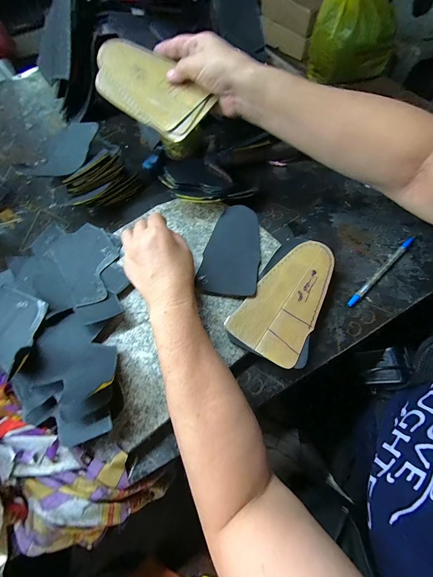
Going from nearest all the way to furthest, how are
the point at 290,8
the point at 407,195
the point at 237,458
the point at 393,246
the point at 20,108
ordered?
the point at 237,458 < the point at 407,195 < the point at 393,246 < the point at 20,108 < the point at 290,8

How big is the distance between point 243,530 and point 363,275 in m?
0.314

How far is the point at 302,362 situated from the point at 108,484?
245 mm

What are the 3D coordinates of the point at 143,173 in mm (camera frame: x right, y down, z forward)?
(-130, -204, 449)

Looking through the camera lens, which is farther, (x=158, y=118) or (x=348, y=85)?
(x=348, y=85)

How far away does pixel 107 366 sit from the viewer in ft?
0.952

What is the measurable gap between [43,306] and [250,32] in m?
0.642

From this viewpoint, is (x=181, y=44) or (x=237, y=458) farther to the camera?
(x=181, y=44)

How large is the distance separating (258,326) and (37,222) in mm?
426

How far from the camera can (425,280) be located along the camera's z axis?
33.4 centimetres

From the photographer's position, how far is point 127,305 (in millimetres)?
342

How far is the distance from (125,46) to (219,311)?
372 millimetres

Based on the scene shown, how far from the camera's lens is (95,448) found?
0.275 meters

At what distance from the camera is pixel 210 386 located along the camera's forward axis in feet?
0.820

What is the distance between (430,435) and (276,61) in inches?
55.92

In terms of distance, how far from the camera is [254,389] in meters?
0.305

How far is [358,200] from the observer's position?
0.398m

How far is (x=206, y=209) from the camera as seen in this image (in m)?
0.400

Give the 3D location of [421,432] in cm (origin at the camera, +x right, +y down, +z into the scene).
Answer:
(18.7, 13.1, 23.0)

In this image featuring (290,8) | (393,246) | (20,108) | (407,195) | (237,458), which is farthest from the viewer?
(290,8)

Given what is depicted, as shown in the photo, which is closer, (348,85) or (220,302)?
(220,302)

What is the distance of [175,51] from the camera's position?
327mm

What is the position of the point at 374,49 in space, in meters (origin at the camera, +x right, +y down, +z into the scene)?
(0.525, -0.798, 0.842)
